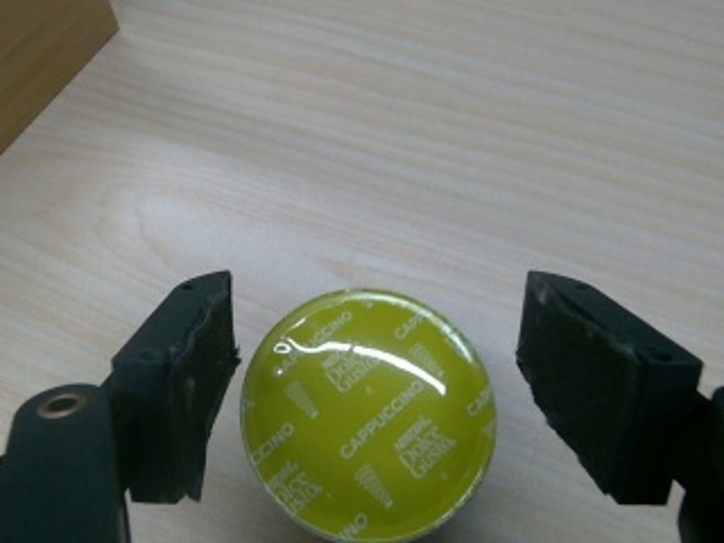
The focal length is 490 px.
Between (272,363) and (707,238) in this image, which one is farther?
(707,238)

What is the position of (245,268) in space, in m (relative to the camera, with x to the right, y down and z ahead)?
(-0.038, -0.001, 0.157)

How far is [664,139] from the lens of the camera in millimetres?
200

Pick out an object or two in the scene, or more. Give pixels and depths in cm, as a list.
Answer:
- yellow-green cappuccino capsule (369,412): 8.6 cm

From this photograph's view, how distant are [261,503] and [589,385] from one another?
87 millimetres

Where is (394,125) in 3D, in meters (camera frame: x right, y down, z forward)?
(0.013, -0.057, 0.193)

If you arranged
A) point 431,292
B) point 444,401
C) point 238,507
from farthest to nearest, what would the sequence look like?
point 431,292, point 238,507, point 444,401

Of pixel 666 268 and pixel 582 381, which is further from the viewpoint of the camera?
pixel 666 268

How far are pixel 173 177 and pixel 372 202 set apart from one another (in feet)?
0.236

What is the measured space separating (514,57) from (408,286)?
5.01 inches

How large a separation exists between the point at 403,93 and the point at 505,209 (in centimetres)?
6.7

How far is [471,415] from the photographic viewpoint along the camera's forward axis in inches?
3.69

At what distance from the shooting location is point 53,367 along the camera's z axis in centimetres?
13.6

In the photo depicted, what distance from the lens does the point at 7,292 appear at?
0.480 ft

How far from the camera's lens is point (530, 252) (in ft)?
0.550

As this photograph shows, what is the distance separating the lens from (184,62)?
0.668ft

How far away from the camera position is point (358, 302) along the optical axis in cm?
10.6

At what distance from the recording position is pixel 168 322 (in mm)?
76
